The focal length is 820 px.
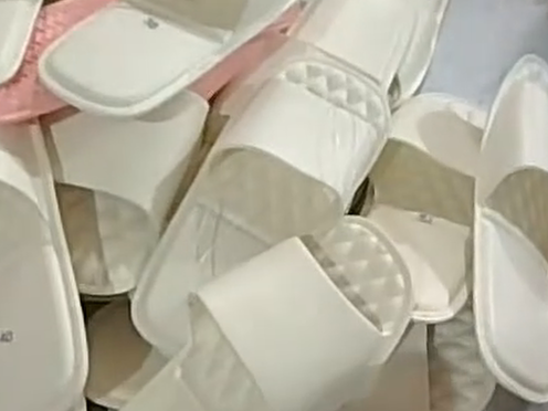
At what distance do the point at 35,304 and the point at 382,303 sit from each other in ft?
0.649

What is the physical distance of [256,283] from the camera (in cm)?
46.8

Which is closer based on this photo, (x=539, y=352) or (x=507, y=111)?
(x=539, y=352)

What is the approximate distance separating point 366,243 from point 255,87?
152 millimetres

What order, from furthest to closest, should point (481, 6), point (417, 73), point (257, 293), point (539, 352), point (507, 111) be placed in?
point (481, 6)
point (417, 73)
point (507, 111)
point (539, 352)
point (257, 293)

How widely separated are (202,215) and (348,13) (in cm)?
24.8

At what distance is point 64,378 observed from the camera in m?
0.463

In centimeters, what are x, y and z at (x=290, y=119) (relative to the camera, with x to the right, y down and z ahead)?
(1.1, -5.4, 53.3)

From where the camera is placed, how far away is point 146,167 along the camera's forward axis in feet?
1.765

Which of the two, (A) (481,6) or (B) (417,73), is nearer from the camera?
(B) (417,73)

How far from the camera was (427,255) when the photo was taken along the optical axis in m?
0.533

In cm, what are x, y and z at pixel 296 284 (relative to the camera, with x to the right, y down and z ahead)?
(1.3, 4.5, 47.0)

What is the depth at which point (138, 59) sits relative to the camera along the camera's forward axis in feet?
1.695

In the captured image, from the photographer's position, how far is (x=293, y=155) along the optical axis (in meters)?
0.510

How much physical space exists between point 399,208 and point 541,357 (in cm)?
14.8

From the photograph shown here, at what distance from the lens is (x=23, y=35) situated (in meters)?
0.528

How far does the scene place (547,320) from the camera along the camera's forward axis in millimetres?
535

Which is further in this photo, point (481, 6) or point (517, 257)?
point (481, 6)

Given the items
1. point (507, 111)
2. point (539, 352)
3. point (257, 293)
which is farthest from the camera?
point (507, 111)

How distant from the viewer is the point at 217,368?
1.605ft

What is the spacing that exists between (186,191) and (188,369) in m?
0.120

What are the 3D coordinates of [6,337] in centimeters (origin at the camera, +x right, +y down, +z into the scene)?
(-15.1, 7.6, 48.6)

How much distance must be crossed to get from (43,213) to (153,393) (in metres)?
0.123
